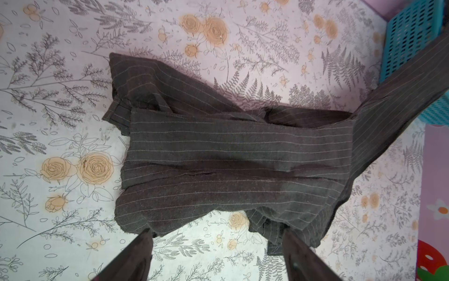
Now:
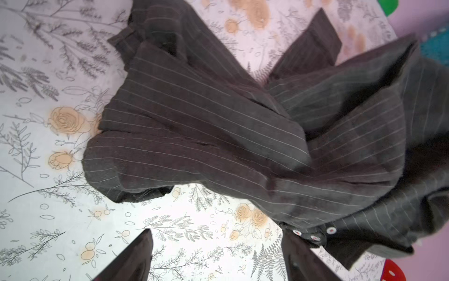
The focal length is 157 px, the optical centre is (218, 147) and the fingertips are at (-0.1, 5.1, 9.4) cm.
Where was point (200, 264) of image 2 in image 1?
[202, 278]
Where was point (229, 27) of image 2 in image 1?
[189, 51]
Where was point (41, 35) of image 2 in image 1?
[25, 103]
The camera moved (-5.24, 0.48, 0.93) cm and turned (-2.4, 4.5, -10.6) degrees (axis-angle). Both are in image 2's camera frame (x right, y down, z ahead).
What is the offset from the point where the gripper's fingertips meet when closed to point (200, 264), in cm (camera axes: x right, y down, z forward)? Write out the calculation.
In image 1: (202, 278)
Lens distortion: small
With the camera's turn undone = (202, 278) rotated by (2.4, -4.5, 10.6) degrees = (167, 263)
Parallax in x = 167 − 200 = -33 px
Pixels from centre = 167 − 218 = -51 px
Depth = (focal length × move right − pixels from centre × move ahead) ÷ parallax = (157 × (-5.24) − (-51) × 0.93) ÷ (-33) = (-822.68 − (-47.43)) ÷ (-33) = -775.25 ÷ (-33) = 23.5 cm
Right of the camera ≈ -2.6 cm
Down from the camera ≈ 16.4 cm
Offset = (right, down, depth) − fingertips = (-2.6, 16.4, 23.5) − (-0.1, 5.1, 9.4) = (-2.5, 11.3, 14.1) cm
Between the fingers? no
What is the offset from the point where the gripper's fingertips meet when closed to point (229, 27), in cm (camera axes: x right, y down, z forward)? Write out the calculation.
In image 1: (189, 51)
Lens distortion: small
With the camera's turn undone = (189, 51) rotated by (2.4, -4.5, 10.6) degrees = (195, 35)
Parallax in x = 195 − 229 = -34 px
Pixels from centre = 195 − 218 = -23 px
Depth = (focal length × move right − pixels from centre × move ahead) ÷ parallax = (157 × (-5.24) − (-23) × 0.93) ÷ (-34) = (-822.68 − (-21.39)) ÷ (-34) = -801.29 ÷ (-34) = 23.6 cm
Right of the camera ≈ 1.6 cm
Down from the camera ≈ -16.8 cm
Offset = (right, down, depth) − fingertips = (1.6, -16.8, 23.6) − (-0.1, 5.1, 9.4) = (1.7, -21.9, 14.2) cm
Between the fingers? no
